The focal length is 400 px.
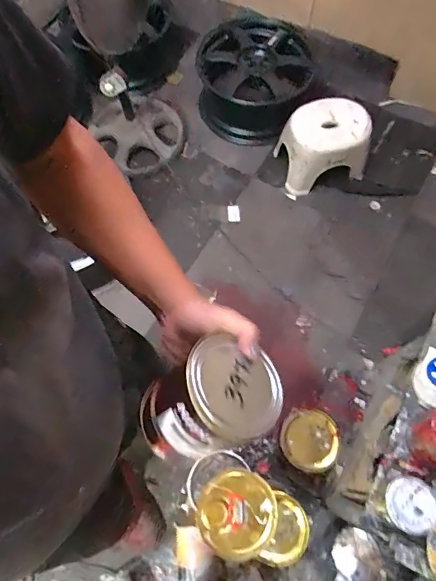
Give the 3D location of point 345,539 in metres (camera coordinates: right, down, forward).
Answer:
(0.210, 0.409, 0.658)

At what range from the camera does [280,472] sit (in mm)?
1289

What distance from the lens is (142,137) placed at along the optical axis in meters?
1.668

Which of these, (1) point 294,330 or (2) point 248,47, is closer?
(1) point 294,330

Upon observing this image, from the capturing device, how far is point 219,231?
1554 mm

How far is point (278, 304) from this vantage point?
1.473 m

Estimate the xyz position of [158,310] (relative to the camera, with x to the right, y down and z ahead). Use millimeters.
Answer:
(-68, 23, 469)

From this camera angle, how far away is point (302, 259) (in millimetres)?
1540

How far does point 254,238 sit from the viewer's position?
1568 millimetres

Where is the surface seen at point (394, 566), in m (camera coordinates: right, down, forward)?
(0.291, 0.457, 0.660)

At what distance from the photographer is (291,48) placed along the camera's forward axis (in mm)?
1738

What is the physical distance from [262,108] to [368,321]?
96.3 centimetres

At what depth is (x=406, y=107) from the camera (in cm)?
182.7

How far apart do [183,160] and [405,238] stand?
0.988 m

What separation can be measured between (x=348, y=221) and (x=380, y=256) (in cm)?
19.1

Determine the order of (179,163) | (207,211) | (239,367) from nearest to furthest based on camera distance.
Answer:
(239,367) < (207,211) < (179,163)

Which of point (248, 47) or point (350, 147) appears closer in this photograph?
point (350, 147)

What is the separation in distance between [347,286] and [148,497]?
0.996 meters

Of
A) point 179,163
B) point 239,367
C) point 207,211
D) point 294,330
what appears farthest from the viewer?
point 179,163

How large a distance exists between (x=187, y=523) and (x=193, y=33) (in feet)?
6.106

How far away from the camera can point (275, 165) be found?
66.84 inches

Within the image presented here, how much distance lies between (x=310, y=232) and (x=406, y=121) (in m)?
0.785

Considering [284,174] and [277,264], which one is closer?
[277,264]
